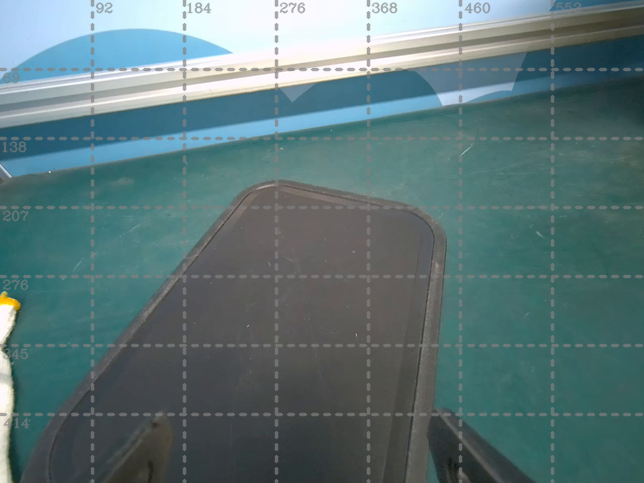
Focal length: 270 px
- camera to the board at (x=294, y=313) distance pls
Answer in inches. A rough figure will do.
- 7 inches
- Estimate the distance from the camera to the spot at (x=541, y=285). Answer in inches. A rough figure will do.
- 8 inches
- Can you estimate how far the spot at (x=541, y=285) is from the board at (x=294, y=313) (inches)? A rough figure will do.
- 7 inches
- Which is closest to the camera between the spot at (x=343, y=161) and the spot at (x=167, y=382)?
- the spot at (x=167, y=382)
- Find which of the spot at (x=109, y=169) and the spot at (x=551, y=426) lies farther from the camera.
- the spot at (x=109, y=169)
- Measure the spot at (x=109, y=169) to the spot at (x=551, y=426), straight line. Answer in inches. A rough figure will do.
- 17 inches
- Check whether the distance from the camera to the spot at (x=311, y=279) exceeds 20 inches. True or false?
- false
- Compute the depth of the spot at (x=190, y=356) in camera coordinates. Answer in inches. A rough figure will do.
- 6 inches
